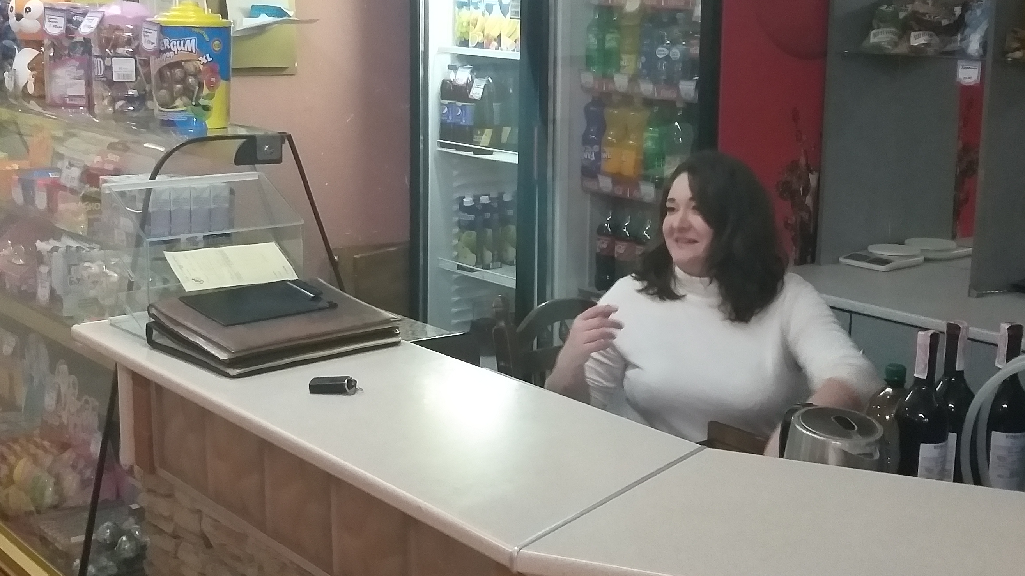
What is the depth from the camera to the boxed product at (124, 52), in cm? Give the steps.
Opposite edges: (124, 0), (124, 116)
True size parallel to the image plane ≈ 25.3 cm
Size in pixels = 116 - 0 = 116 px
Focal length ≈ 1350 px
Depth = focal length · true size / size in pixels = 1350 · 25.3 / 116 = 294.4 cm
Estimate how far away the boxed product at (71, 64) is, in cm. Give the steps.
Opposite edges: (72, 3), (65, 108)
True size parallel to the image plane ≈ 25.1 cm
Size in pixels = √((72 - 65)² + (108 - 3)²) = 105 px
Depth = focal length · true size / size in pixels = 1350 · 25.1 / 105 = 322.7 cm
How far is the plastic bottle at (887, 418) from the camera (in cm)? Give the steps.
Opposite edges: (890, 364), (879, 470)
True size parallel to the image plane ≈ 17.2 cm
Size in pixels = √((890 - 879)² + (470 - 364)²) = 107 px
Depth = focal length · true size / size in pixels = 1350 · 17.2 / 107 = 217.0 cm
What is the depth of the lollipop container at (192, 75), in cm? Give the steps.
Opposite edges: (193, 2), (189, 134)
True size parallel to the image plane ≈ 27.2 cm
Size in pixels = √((193 - 189)² + (134 - 2)²) = 132 px
Depth = focal length · true size / size in pixels = 1350 · 27.2 / 132 = 278.2 cm
